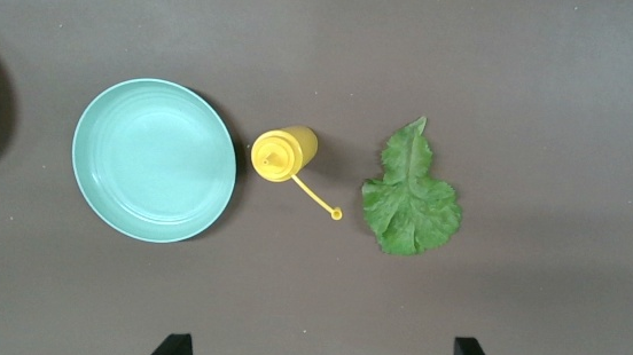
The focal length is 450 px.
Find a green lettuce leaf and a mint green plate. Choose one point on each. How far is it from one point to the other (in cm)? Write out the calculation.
Green lettuce leaf: at (412, 208), depth ~ 54.7 cm
Mint green plate: at (151, 151), depth ~ 54.6 cm
Offset across the image ~ 32.9 cm
Depth offset = 54.7 - 54.6 = 0.1 cm
Straight-line distance = sqrt(offset across the image**2 + depth offset**2) = sqrt(32.9**2 + 0.1**2) = 32.9 cm
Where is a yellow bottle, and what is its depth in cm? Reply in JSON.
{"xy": [281, 151], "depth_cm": 39.5}
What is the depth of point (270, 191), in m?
0.558
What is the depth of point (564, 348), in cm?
58.5
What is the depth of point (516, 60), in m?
0.519
